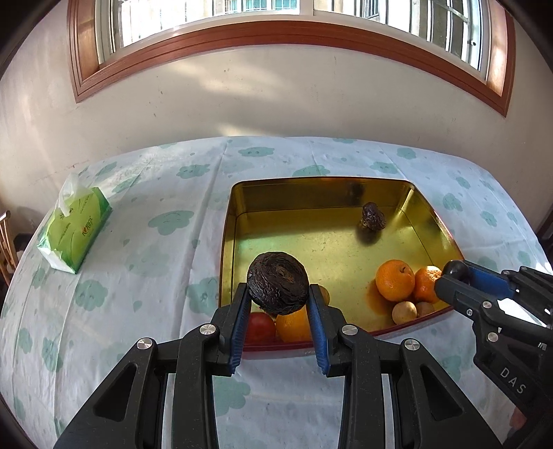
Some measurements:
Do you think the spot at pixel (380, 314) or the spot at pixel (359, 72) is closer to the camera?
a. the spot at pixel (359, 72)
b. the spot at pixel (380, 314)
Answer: b. the spot at pixel (380, 314)
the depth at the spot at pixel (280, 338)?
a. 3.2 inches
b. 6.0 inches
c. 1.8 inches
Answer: b. 6.0 inches
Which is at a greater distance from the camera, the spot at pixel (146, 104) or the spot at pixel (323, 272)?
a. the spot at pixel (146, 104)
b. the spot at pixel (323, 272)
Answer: a. the spot at pixel (146, 104)
